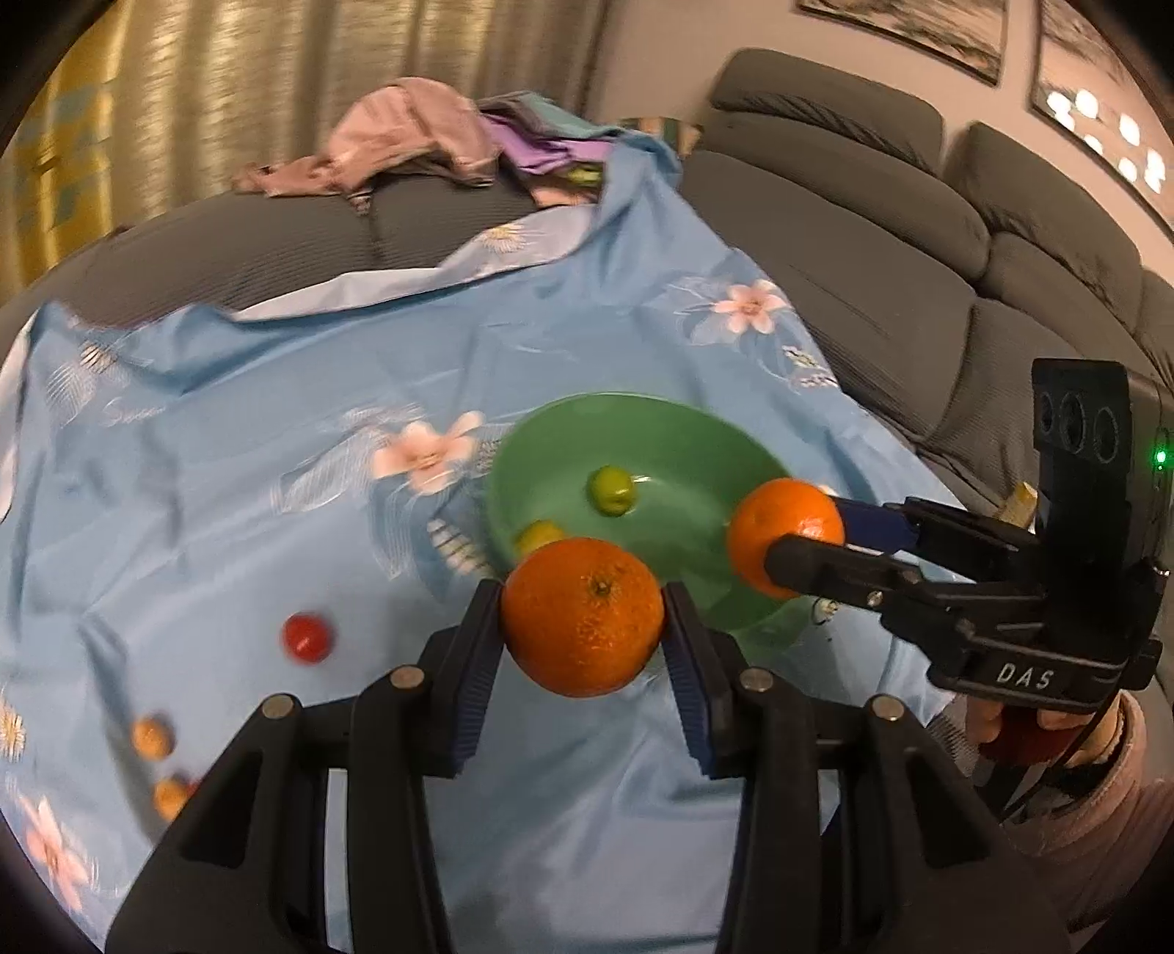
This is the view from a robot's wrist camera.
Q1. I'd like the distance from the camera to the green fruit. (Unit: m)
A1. 0.329 metres

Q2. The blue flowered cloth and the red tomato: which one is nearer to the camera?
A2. The red tomato

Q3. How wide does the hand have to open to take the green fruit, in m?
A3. 0.038 metres

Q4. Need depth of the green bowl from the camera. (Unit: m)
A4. 0.353 metres

